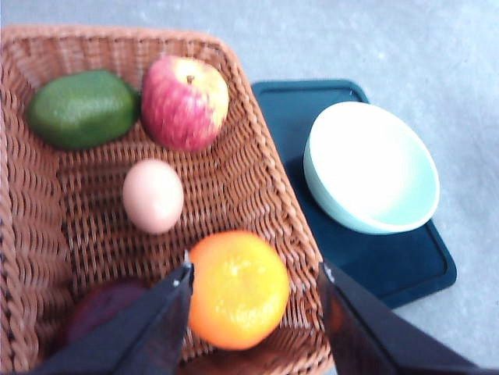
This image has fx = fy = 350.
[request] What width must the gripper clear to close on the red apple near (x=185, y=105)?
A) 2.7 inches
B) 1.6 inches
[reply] A) 2.7 inches
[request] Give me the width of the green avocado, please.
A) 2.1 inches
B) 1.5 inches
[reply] A) 2.1 inches
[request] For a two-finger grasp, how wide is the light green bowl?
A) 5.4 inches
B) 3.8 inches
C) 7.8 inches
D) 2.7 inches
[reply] A) 5.4 inches
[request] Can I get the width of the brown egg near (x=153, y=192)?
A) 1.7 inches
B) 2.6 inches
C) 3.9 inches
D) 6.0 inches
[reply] A) 1.7 inches
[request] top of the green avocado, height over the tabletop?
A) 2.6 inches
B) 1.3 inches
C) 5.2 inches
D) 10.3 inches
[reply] A) 2.6 inches
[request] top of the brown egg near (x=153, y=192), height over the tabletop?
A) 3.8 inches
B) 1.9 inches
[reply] B) 1.9 inches
